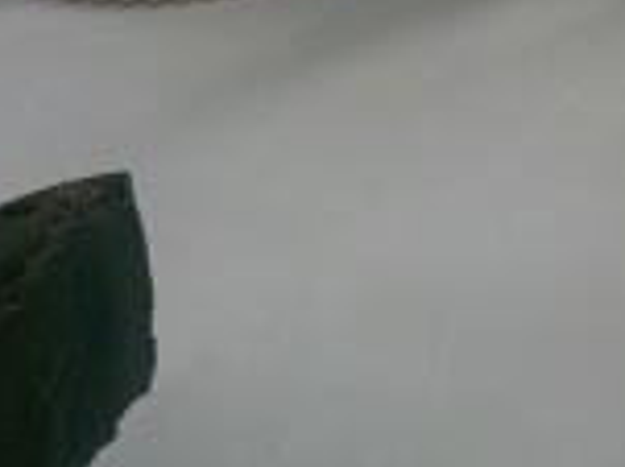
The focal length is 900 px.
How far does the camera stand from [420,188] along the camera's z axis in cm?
21.4

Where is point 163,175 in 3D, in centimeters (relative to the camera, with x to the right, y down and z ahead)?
(-3.2, -1.3, 21.5)

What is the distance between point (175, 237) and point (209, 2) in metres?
0.092

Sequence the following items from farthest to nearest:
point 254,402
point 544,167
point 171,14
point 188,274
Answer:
point 171,14 > point 544,167 > point 188,274 > point 254,402

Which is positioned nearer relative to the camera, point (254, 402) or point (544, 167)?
point (254, 402)

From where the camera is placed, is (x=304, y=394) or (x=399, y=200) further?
(x=399, y=200)

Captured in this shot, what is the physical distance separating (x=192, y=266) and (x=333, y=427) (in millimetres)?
49

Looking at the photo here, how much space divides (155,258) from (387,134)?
0.066m

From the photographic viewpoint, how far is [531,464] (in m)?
0.163

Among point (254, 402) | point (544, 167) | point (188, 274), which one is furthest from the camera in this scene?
point (544, 167)

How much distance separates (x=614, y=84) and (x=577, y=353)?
3.86 inches

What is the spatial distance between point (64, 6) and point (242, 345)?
128 mm

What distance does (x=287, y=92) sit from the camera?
238 millimetres

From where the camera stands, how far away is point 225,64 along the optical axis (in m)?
0.246

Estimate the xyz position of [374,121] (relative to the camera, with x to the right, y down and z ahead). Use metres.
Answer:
(0.016, -0.029, 0.231)

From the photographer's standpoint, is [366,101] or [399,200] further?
[366,101]

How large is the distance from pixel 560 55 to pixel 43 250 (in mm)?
207

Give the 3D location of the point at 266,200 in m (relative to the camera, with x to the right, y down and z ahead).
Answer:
(-0.009, -0.008, 0.211)

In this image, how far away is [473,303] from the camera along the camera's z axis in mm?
190

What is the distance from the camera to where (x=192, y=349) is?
0.182m

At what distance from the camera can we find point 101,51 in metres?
0.248

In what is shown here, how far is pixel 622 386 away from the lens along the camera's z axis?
0.174 meters

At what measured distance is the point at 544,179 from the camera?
216 millimetres
